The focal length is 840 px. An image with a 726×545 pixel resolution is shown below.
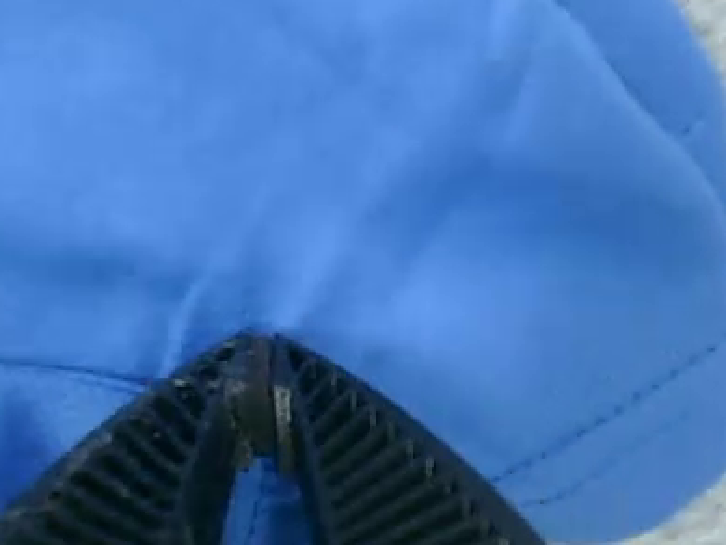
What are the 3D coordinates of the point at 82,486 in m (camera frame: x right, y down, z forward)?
(-0.032, 0.025, 0.096)

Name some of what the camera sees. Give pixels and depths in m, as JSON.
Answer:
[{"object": "blue shirt", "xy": [267, 79], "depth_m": 0.128}]

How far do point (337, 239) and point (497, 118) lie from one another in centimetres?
3.1

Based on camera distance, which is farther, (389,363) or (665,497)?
(665,497)

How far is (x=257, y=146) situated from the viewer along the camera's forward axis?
0.428ft

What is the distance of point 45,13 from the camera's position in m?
0.118

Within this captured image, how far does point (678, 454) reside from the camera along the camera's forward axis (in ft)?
0.529

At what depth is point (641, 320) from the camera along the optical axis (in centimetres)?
15.1

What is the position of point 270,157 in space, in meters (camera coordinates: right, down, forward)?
(-0.014, -0.018, 0.131)

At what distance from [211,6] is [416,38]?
0.102ft

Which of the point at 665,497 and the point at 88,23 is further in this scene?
the point at 665,497

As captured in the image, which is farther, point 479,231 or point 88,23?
point 479,231

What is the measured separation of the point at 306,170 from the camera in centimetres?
13.3

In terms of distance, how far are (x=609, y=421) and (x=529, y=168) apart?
4.9 centimetres

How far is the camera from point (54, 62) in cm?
12.0

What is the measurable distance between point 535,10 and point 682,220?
1.73 inches

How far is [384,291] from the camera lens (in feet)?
0.460

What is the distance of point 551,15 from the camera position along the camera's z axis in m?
0.132
